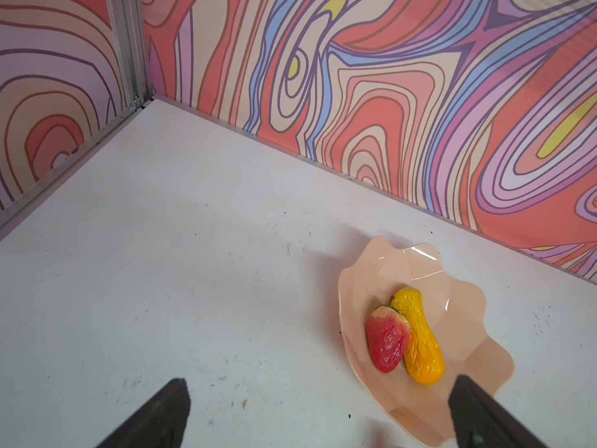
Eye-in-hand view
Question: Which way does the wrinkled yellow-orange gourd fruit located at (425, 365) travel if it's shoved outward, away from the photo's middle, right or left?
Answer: Right

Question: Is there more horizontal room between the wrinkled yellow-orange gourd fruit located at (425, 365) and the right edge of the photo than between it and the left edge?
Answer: No

